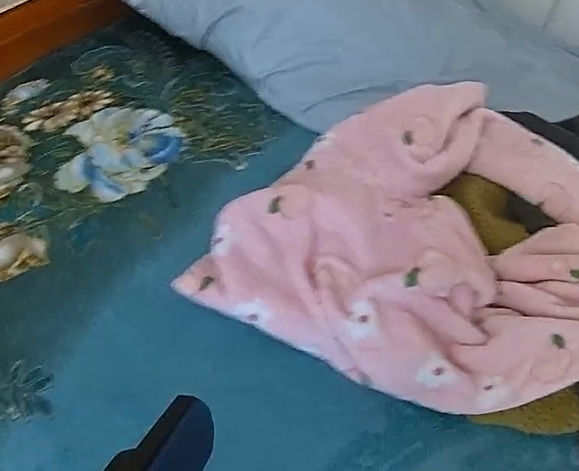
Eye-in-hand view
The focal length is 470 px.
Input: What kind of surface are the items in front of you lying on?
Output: A bed
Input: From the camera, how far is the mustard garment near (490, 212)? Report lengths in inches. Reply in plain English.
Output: Looking through the camera, the mustard garment near (490, 212) is about 18.2 inches away.
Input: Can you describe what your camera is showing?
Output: A crumpled pink fleecy fabric lies with some darker and mustard-coloured cloth on a teal floral bed cover, near a pale blue-grey pillow or cushion.
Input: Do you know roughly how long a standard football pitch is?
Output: A standard football pitch is roughly 105 metres long.
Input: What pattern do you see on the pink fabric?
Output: It has small white flowers and green leaves on it.
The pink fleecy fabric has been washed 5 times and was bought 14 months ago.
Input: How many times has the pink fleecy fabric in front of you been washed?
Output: The pink fleecy fabric has been washed 5 times.
